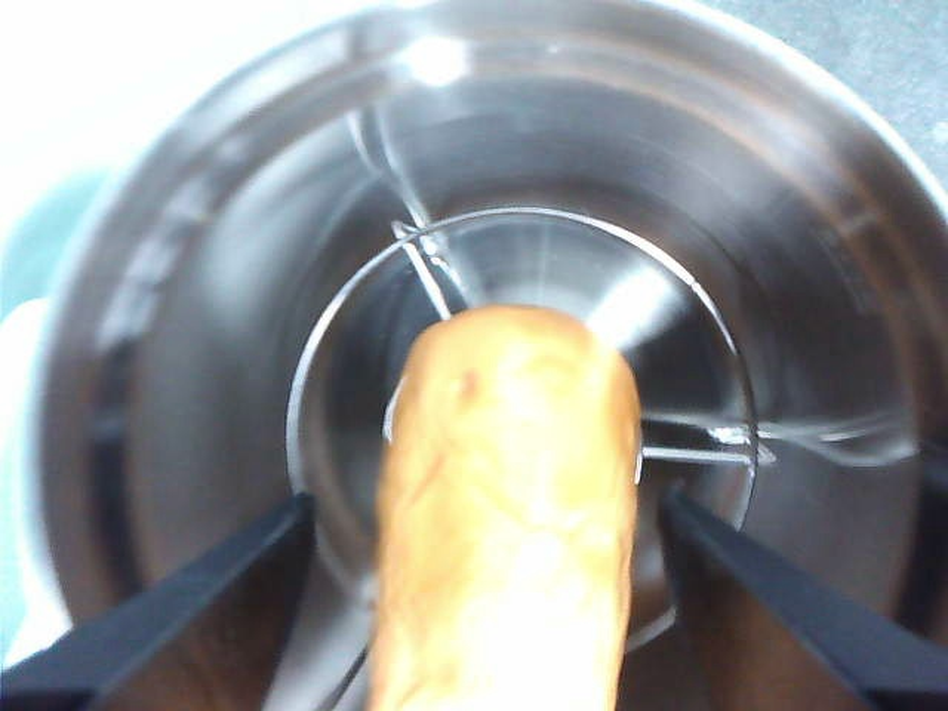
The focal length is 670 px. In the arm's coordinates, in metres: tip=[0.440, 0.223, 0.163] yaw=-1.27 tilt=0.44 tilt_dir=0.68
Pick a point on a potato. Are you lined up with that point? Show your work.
Potato: pixel (508, 489)
Spot straight below the gripper: (491, 513)
Error right in the image ≈ 0.004 m
Error up in the image ≈ 0.007 m
Image right, in the arm's axes = (cos(yaw), sin(yaw)) = (cos(-1.27), sin(-1.27)) = (0.296, -0.955)
Image up, in the arm's axes = (-sin(yaw), cos(yaw)) = (0.955, 0.296)
Move = error right * image right + error up * image up = 0.004 * (0.296, -0.955) + 0.007 * (0.955, 0.296) = (0.008, -0.002) m
New position = tip + move = (0.440, 0.223) + (0.008, -0.002) = (0.448, 0.221) m
Distance to move = sqrt(0.008^2 + (-0.002)^2) = 0.008 m
Lined up (within 0.02 m)? 0.008 < 0.02, so yes
